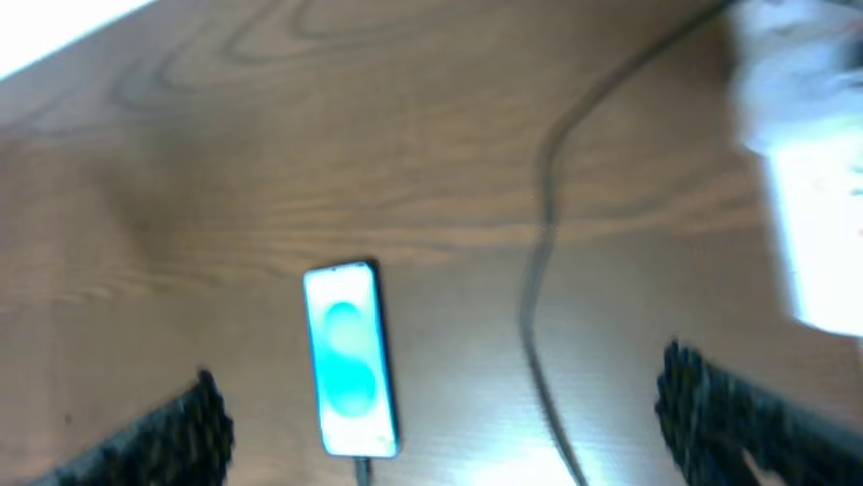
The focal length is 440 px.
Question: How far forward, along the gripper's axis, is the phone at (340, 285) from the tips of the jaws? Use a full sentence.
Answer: Moving straight along its axis, the tool tip reaches the level of the phone at (340, 285) after 10.2 inches.

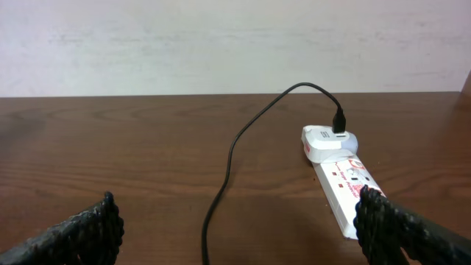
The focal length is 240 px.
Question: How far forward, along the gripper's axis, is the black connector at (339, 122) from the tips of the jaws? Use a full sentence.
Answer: Moving straight along its axis, the tool tip reaches the level of the black connector at (339, 122) after 9.4 inches.

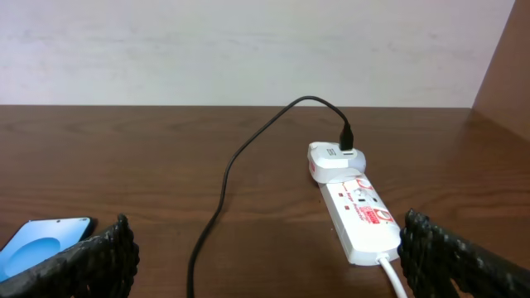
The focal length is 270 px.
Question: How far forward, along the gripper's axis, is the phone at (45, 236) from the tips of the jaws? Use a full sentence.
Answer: Moving straight along its axis, the tool tip reaches the level of the phone at (45, 236) after 5.8 inches.

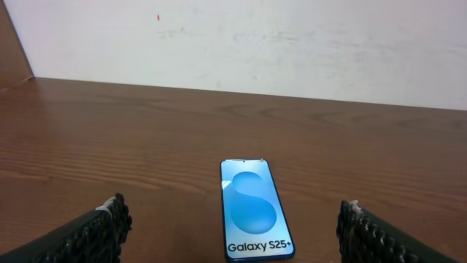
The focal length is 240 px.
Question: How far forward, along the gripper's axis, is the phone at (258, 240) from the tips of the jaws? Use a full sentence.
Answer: Moving straight along its axis, the tool tip reaches the level of the phone at (258, 240) after 4.2 inches.

